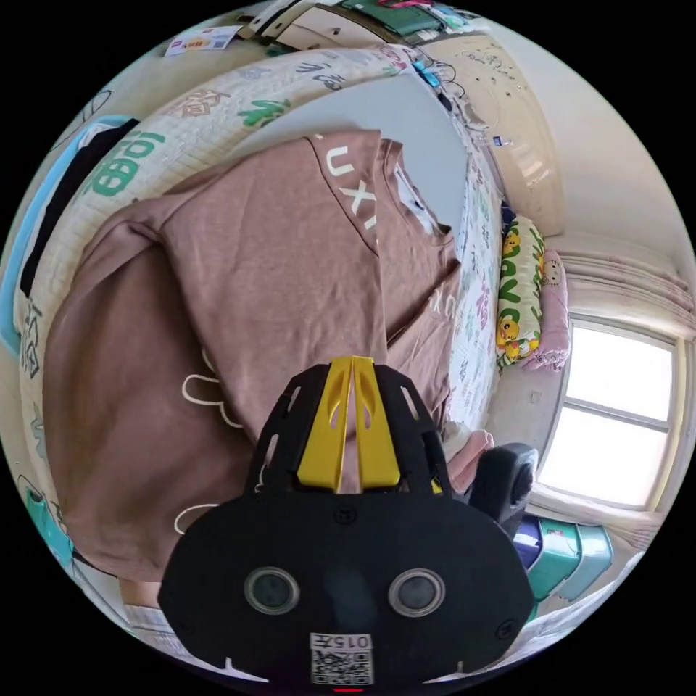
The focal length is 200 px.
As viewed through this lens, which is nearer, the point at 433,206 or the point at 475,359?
the point at 433,206

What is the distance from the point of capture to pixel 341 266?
0.179 meters

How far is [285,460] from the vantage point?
64 mm

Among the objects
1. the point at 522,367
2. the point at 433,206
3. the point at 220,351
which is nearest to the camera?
the point at 220,351

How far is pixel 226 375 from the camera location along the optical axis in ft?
0.402

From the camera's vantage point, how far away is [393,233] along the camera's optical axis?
22.5 cm

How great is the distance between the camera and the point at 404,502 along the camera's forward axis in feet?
0.156

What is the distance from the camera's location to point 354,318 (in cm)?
19.7

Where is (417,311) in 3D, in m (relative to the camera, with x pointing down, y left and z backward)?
(-0.062, -0.097, -0.280)

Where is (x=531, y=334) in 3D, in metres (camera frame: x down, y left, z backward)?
(-0.092, -0.830, -0.704)

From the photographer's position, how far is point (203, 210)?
88 mm

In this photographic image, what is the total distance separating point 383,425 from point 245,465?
0.141 m

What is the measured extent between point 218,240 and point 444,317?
1.113 ft

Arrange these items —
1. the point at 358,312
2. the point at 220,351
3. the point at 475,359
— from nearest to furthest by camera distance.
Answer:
the point at 220,351
the point at 358,312
the point at 475,359

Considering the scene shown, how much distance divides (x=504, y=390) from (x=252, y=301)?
4.894 feet

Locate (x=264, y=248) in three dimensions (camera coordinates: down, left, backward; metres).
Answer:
(-0.079, 0.063, -0.131)

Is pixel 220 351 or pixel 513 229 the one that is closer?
pixel 220 351

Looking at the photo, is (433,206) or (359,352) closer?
(359,352)

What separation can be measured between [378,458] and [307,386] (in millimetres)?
47

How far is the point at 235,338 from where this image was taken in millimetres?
128

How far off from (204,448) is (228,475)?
0.035 meters

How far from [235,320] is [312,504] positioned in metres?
0.124

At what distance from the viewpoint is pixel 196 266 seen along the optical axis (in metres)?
0.097
